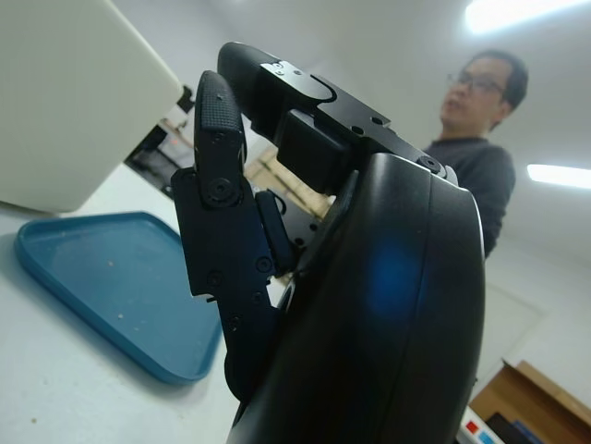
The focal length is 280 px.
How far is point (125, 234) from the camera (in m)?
0.32
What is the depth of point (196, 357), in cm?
23.6
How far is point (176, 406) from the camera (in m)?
0.18
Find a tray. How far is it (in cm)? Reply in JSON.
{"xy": [102, 278], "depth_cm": 22.9}
